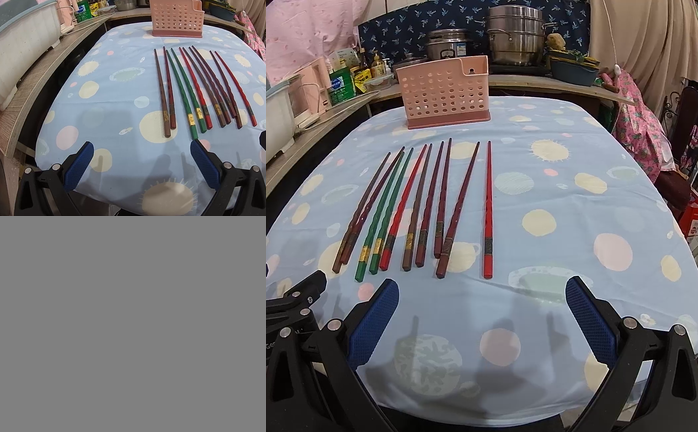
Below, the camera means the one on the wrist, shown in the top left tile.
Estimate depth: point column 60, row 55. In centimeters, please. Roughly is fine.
It's 25 cm away.
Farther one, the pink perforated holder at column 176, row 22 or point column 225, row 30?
Point column 225, row 30, by depth.
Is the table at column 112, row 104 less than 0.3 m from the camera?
yep
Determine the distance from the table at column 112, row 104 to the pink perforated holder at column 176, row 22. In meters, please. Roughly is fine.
~0.34 m
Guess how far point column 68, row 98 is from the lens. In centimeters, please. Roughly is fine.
Approximately 23 cm.
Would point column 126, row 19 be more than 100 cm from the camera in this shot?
nope
